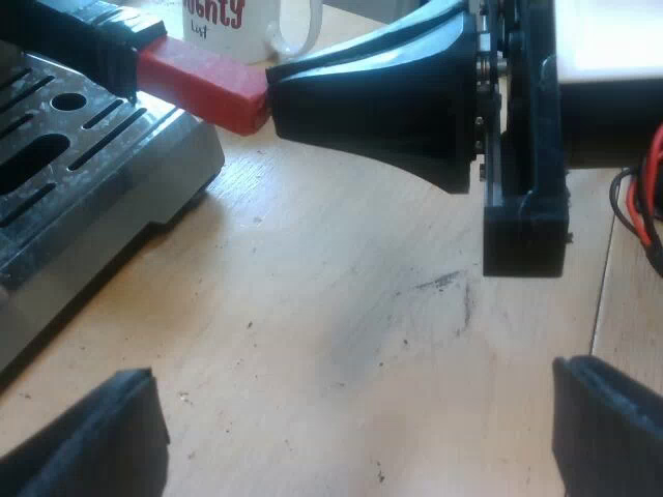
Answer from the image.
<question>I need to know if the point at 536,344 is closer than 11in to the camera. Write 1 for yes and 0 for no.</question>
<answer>0</answer>
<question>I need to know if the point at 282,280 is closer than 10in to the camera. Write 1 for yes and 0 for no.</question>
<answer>0</answer>
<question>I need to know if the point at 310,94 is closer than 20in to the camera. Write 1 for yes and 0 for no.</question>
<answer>1</answer>
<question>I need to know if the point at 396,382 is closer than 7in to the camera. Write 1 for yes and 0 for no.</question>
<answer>0</answer>
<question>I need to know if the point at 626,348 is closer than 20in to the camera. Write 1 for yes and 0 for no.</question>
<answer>1</answer>
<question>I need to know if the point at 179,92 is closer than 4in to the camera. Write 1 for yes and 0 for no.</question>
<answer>0</answer>
